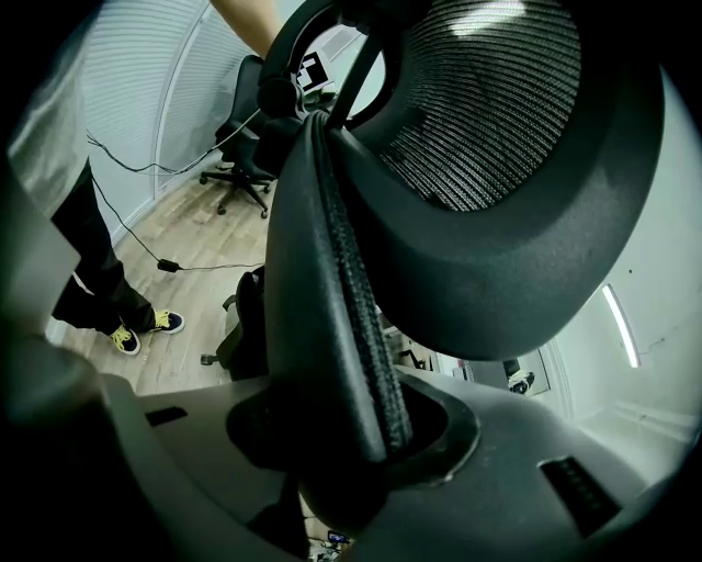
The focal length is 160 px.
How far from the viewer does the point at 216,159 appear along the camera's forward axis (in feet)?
3.62

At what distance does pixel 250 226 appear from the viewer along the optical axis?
1.20 meters

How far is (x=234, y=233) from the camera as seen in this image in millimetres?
1072

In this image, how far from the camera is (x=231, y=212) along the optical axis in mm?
1116

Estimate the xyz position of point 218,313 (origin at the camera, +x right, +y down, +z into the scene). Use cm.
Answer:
(-77.7, 19.6, 80.3)

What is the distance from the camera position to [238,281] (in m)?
0.97

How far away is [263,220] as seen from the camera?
1322mm

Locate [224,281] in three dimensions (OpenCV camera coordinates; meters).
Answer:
(-0.813, 0.011, 0.900)

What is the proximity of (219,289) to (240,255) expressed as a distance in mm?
300

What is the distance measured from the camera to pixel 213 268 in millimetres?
878

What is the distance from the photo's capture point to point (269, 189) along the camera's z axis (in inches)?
60.11

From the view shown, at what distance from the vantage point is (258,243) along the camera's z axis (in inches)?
46.96

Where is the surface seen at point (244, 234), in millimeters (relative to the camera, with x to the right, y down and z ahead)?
(-841, -353, 1130)
